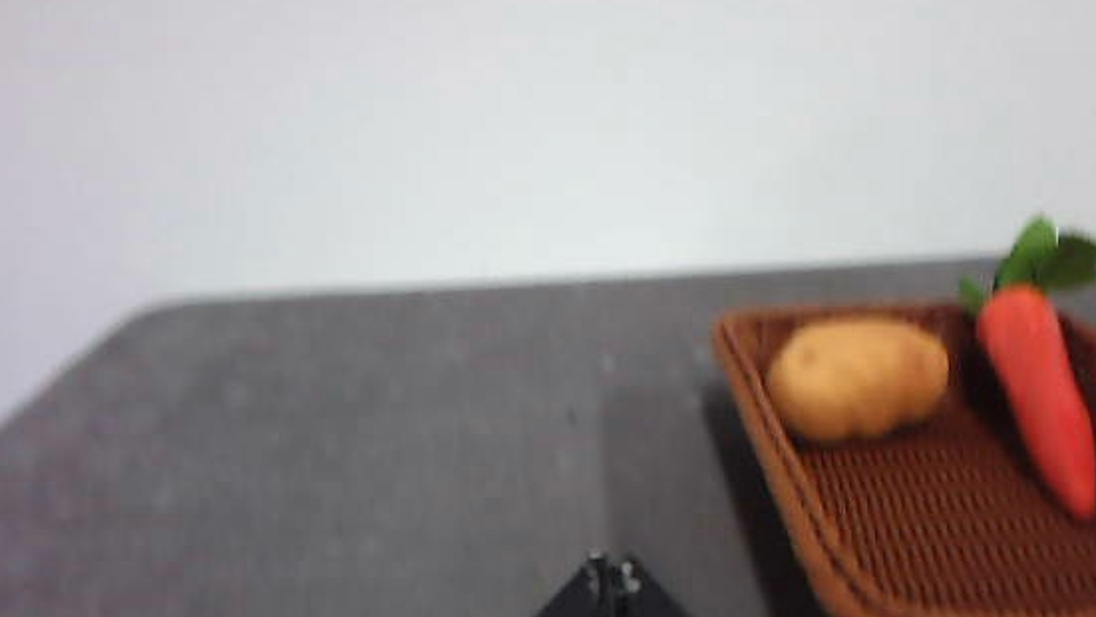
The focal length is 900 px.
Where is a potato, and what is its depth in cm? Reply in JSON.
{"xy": [850, 377], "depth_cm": 44.0}
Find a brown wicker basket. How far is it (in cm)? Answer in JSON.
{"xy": [943, 596], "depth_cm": 35.3}
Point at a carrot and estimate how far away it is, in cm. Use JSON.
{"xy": [1019, 323], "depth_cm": 46.2}
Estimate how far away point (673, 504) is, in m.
0.436
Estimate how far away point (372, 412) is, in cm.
53.5
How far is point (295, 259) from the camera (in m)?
0.739
